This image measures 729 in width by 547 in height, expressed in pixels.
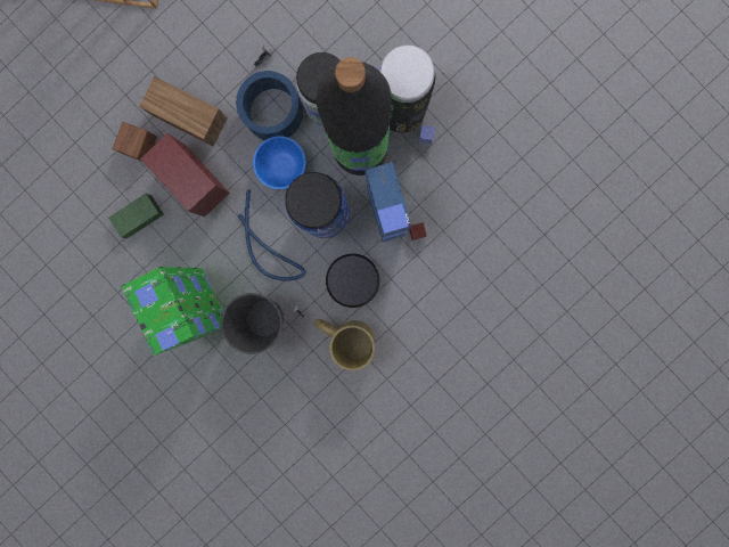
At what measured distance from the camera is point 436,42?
0.82 meters

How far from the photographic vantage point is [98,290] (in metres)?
0.83

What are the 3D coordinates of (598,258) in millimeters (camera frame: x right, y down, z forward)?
(376, -25, 810)

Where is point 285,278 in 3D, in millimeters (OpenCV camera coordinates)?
(-128, 8, 816)

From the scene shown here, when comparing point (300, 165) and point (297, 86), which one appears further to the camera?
point (300, 165)

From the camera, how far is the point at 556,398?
81.1cm

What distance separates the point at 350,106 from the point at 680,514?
81.1cm

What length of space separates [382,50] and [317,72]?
16.8cm

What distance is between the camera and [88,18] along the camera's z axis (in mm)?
831

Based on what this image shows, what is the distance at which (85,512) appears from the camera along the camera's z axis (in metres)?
0.83

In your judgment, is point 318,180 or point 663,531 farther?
point 663,531

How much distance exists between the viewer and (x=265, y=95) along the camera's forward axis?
824 millimetres

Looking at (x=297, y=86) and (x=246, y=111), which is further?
(x=246, y=111)

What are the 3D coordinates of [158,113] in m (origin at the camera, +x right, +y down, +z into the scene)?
(-0.318, -0.247, 0.781)

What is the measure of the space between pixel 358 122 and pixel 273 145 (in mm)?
279

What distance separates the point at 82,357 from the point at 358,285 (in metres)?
0.47

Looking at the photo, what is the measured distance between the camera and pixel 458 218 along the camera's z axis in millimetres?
816

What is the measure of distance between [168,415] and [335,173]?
481 millimetres

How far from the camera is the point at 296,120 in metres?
0.79

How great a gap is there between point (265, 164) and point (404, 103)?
259 millimetres

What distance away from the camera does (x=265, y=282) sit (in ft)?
2.70
